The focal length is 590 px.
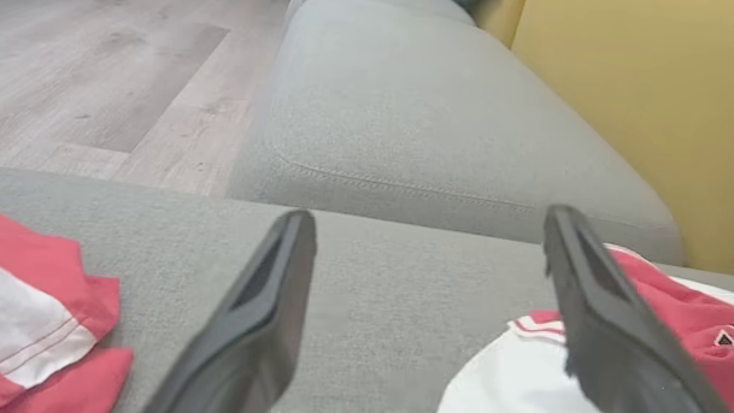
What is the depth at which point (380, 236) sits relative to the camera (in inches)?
18.35

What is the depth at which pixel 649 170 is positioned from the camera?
867 mm

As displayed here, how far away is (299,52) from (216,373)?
97.0cm

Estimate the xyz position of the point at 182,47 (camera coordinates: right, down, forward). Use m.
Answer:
(-0.609, -0.532, 1.998)

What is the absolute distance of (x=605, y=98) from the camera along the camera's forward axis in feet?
3.43

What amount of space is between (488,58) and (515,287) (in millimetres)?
879

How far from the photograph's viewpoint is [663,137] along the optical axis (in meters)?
0.85

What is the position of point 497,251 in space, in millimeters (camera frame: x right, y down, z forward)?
(107, 37, 478)

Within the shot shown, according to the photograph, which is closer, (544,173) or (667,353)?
(667,353)

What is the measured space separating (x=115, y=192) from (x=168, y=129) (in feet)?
3.32

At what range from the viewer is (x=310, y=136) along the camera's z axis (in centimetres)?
67.7

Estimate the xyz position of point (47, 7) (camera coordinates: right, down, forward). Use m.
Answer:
(-1.089, -0.683, 2.071)

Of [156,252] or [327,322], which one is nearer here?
[327,322]

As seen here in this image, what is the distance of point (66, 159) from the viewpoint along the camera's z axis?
119.9 cm

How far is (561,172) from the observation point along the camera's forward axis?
71.7 centimetres

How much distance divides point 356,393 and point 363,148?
39.9 centimetres

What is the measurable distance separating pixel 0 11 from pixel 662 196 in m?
2.03

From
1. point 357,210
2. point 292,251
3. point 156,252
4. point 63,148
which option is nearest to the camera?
point 292,251

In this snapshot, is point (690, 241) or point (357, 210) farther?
point (690, 241)

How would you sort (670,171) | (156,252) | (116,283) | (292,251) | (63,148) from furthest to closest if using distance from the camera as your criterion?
1. (63,148)
2. (670,171)
3. (156,252)
4. (116,283)
5. (292,251)

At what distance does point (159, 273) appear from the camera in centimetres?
36.5

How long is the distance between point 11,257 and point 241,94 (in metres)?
1.48

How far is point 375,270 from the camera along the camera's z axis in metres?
0.41
